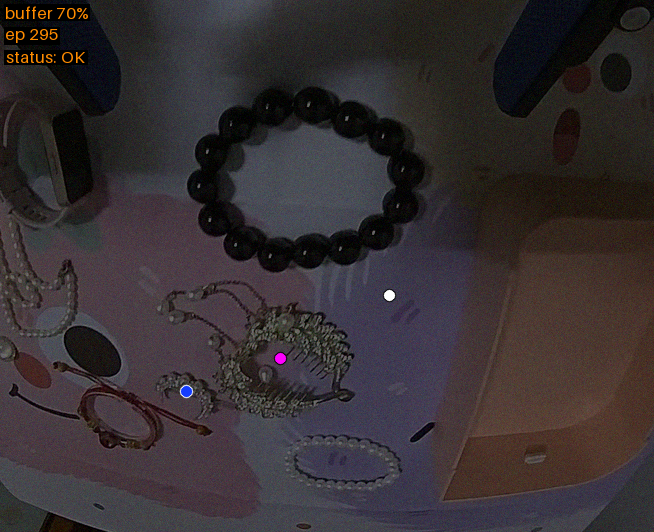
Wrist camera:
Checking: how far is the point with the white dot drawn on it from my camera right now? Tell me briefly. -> About 8.4 inches.
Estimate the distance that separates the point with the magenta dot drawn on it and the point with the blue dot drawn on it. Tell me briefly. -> ~2.7 inches
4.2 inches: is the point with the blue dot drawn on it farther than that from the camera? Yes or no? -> Yes
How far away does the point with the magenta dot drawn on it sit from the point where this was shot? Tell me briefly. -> Approximately 9.3 inches.
